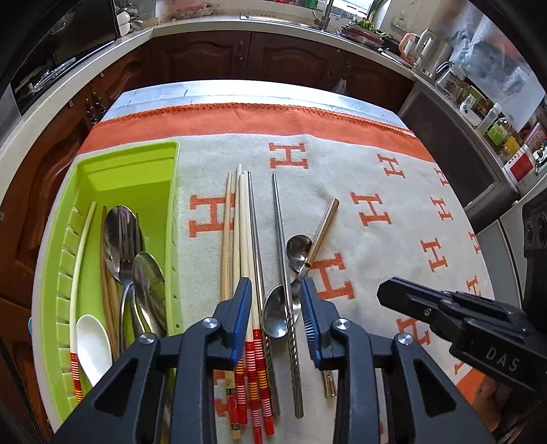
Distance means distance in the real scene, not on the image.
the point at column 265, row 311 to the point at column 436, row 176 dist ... 0.410 m
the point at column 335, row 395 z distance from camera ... 0.126 m
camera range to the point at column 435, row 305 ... 0.088 m
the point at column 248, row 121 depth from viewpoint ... 0.262 m
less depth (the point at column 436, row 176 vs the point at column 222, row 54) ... the point at column 436, row 176
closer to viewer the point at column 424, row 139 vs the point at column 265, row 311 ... the point at column 265, row 311
